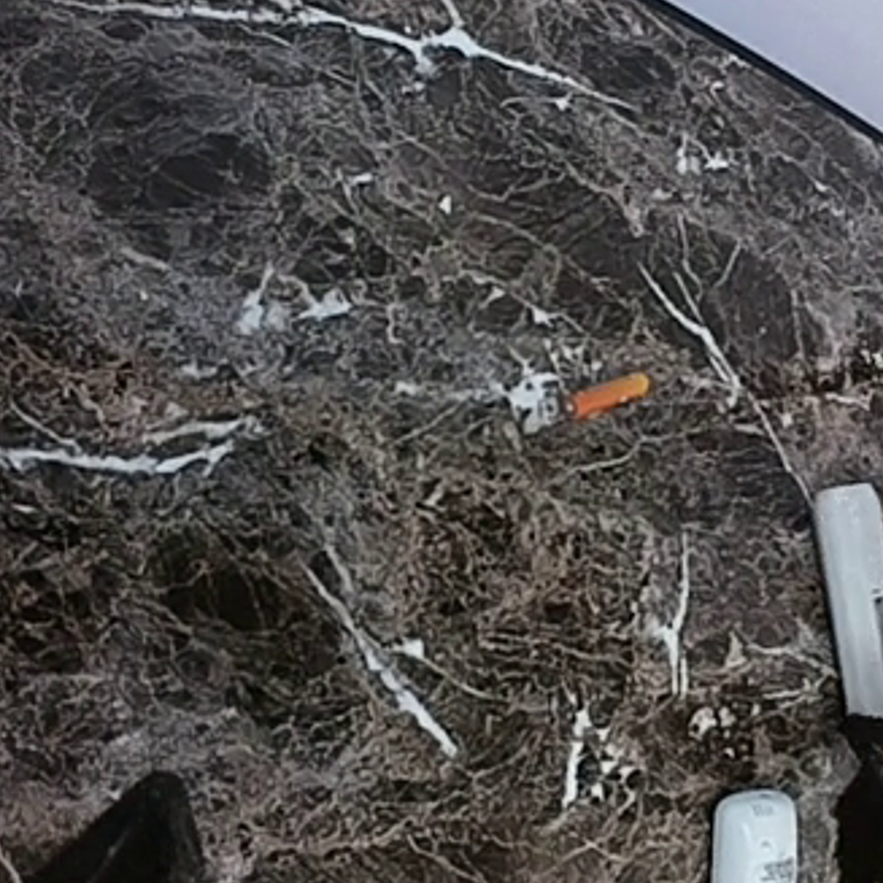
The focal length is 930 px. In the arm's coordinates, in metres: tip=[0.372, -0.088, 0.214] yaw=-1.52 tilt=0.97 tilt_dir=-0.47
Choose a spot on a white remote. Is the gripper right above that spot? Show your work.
White remote: at (754, 865)
Where the gripper would land: (128, 721)
Gap right in the image ≈ 0.247 m
Gap up in the image ≈ -0.070 m
Image right, in the arm's axes = (cos(yaw), sin(yaw)) = (cos(-1.52), sin(-1.52)) = (0.051, -0.999)
Image up, in the arm's axes = (-sin(yaw), cos(yaw)) = (0.999, 0.051)
Move = gap right × image right + gap up × image up = 0.247 × (0.051, -0.999) + (-0.070) × (0.999, 0.051) = (-0.057, -0.250) m
Target = tip + move = (0.372, -0.088) + (-0.057, -0.250) = (0.315, -0.338) m
Length of the move = √((-0.057)² + (-0.250)²) = 0.256 m
Lined up (within 0.02 m)? 0.256 ≥ 0.02, so no
